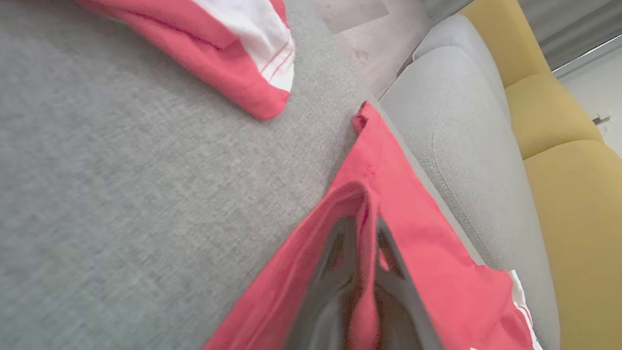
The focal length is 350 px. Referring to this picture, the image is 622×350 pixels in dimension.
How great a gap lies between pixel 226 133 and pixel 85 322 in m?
0.082

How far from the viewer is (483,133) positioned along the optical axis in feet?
2.408

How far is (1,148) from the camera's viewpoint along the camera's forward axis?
0.306 feet

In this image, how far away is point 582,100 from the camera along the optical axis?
214.0cm

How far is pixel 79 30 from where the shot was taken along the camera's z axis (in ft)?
0.399

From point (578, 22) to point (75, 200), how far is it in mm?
3773

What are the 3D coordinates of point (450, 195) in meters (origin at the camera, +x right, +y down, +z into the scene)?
(0.212, 0.031, 0.504)

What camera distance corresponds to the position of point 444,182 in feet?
1.658

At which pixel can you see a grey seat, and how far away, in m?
(464,141), 0.611 m

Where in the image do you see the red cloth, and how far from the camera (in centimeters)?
[444,282], 21.9 centimeters

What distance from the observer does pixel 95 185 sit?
10.5 centimetres

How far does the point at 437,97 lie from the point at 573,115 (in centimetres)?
122.8

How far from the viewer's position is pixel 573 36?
2.790 m

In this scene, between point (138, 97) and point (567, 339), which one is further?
point (567, 339)

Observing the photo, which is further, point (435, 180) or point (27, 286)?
point (435, 180)

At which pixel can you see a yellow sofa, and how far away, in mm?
(613, 247), 774 mm

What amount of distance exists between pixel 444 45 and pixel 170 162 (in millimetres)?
1553

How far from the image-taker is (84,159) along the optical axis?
106mm

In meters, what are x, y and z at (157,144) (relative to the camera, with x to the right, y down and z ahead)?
(-0.051, -0.010, 0.123)

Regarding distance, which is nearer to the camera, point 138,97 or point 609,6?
point 138,97
